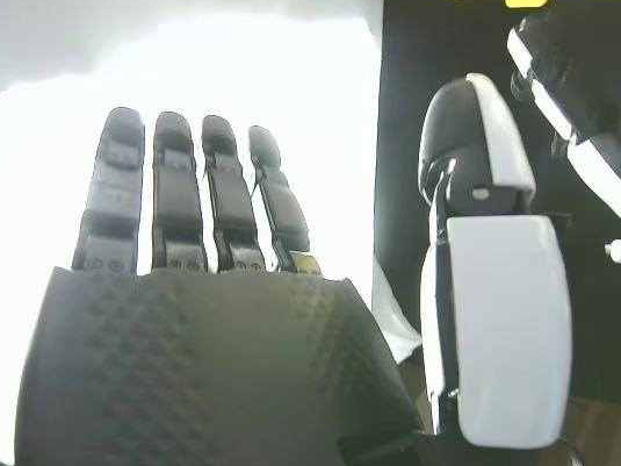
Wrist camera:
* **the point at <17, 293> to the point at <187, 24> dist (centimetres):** 27.8
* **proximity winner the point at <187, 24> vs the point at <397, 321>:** point at <187, 24>
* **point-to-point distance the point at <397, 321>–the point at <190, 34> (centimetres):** 59.0
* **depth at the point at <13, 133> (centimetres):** 27.7
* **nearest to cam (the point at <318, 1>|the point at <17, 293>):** point at <17, 293>
